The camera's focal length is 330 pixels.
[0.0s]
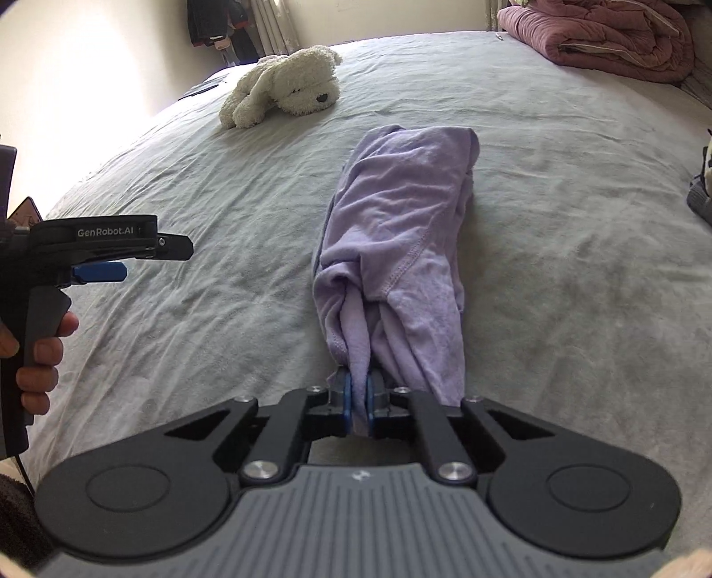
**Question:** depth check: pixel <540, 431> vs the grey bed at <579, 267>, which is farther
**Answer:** grey bed at <579, 267>

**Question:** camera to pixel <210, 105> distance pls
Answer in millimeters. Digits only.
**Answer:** 869

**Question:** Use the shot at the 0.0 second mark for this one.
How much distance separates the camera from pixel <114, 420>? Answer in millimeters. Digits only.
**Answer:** 190

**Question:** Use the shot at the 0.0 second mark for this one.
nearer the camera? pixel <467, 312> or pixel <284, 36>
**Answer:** pixel <467, 312>

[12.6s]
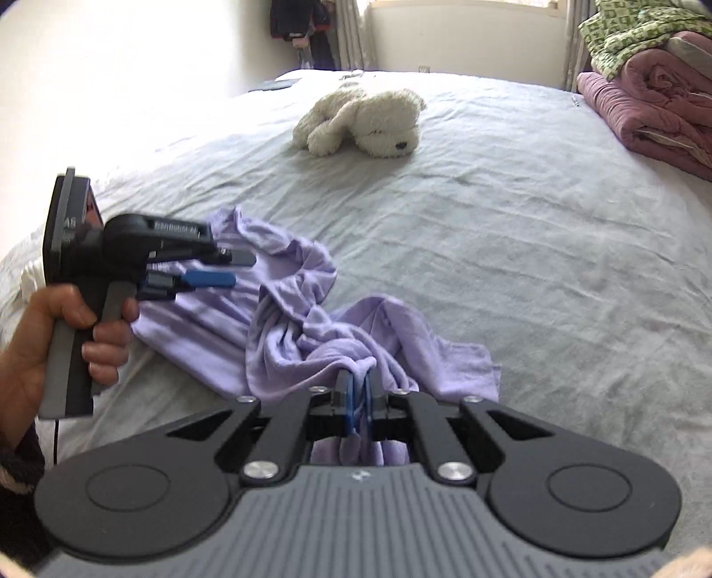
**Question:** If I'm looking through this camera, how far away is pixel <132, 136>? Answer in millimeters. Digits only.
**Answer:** 1376

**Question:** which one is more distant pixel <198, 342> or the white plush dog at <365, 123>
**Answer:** white plush dog at <365, 123>

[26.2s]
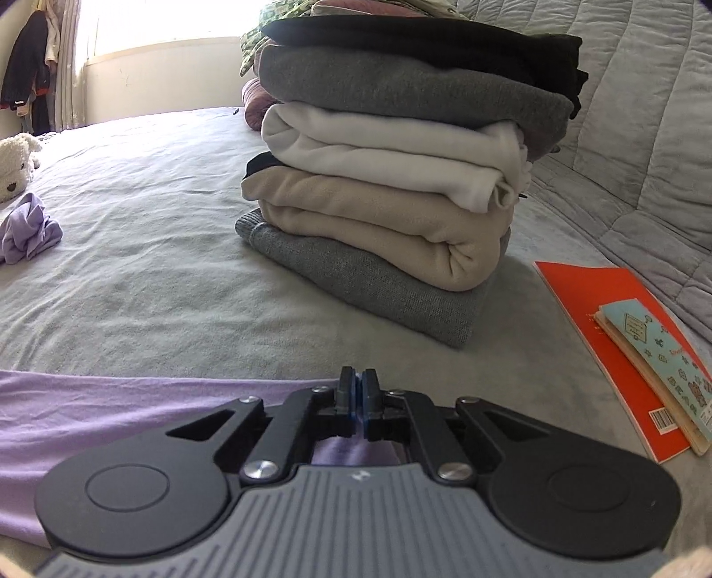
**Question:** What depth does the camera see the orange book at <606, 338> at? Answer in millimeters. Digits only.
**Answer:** 218

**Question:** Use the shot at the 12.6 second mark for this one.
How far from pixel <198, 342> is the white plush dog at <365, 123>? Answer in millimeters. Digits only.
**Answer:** 431

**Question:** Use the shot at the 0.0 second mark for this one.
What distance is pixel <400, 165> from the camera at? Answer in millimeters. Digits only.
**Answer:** 190

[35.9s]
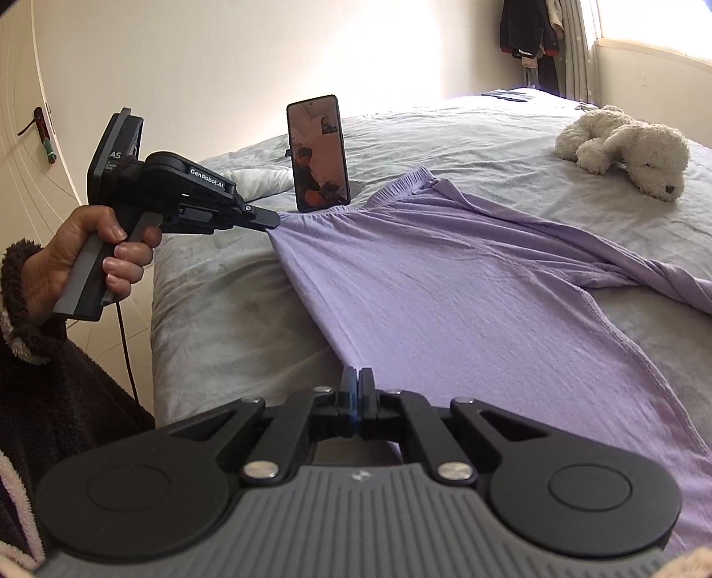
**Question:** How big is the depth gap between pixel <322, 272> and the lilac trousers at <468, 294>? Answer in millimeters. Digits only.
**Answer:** 38

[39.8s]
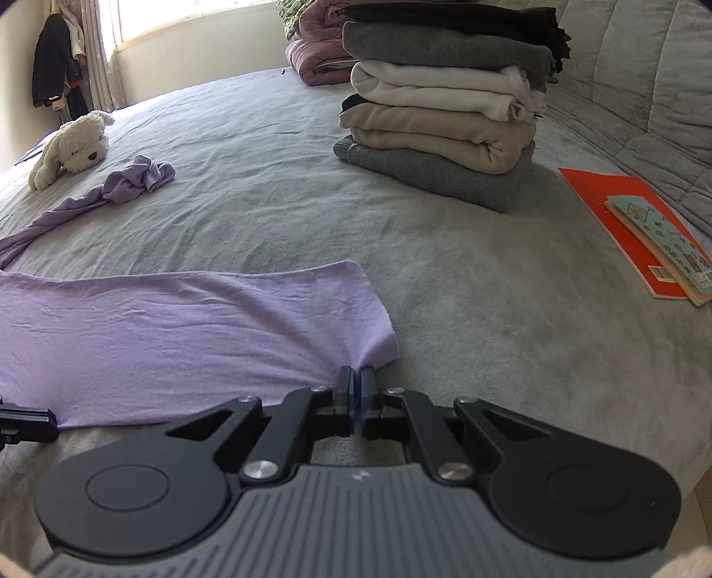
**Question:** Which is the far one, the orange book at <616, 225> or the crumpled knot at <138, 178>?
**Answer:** crumpled knot

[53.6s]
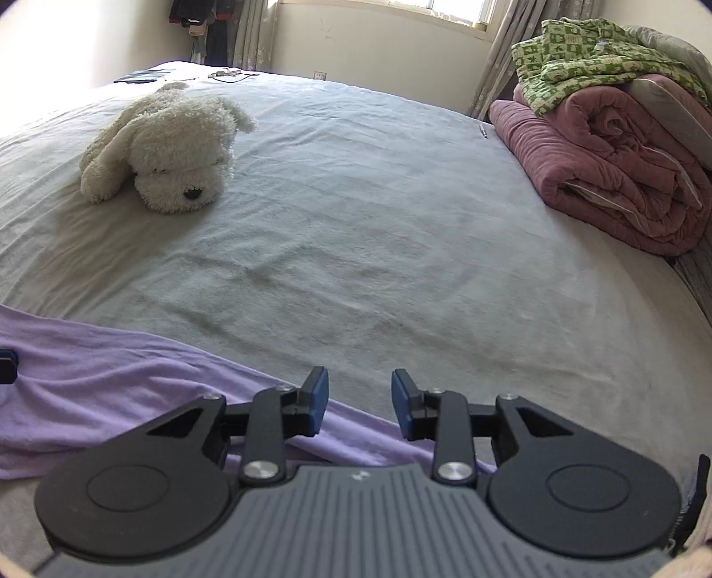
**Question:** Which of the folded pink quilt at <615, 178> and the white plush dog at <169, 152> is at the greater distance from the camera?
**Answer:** folded pink quilt

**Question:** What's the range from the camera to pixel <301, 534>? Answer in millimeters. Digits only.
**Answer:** 38

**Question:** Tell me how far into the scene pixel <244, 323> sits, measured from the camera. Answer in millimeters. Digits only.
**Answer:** 232

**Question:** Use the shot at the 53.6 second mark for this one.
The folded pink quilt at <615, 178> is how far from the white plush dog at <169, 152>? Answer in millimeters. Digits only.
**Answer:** 741

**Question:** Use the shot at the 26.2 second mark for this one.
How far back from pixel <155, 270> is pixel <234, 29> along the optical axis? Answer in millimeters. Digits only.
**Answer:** 1516

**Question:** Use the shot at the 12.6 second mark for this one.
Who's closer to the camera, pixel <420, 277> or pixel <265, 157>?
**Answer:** pixel <420, 277>

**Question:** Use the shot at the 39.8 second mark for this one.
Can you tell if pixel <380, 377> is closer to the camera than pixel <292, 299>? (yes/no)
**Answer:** Yes.

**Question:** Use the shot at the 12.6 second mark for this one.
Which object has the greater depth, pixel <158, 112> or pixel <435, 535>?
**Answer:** pixel <158, 112>

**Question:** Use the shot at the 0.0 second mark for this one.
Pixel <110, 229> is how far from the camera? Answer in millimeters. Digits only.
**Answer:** 140

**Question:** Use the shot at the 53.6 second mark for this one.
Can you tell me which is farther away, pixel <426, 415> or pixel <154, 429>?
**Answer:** pixel <426, 415>

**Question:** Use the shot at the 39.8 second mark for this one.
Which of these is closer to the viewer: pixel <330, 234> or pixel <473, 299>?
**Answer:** pixel <473, 299>

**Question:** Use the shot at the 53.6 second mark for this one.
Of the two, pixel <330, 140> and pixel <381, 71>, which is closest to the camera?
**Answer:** pixel <330, 140>

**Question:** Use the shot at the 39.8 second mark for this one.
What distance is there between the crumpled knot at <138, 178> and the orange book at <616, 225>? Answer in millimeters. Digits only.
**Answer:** 556

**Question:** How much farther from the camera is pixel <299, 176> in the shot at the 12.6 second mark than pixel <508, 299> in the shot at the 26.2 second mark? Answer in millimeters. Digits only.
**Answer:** 267

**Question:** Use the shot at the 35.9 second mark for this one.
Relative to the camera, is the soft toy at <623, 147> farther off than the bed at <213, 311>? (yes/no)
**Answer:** Yes.

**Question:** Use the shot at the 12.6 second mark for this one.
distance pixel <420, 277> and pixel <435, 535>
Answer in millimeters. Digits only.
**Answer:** 290

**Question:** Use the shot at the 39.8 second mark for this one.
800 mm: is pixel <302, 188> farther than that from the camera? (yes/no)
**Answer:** No.

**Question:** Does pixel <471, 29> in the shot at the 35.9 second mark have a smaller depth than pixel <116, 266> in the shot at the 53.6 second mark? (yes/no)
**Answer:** No.

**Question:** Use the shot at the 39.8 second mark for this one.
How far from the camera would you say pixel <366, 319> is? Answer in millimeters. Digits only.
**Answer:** 185

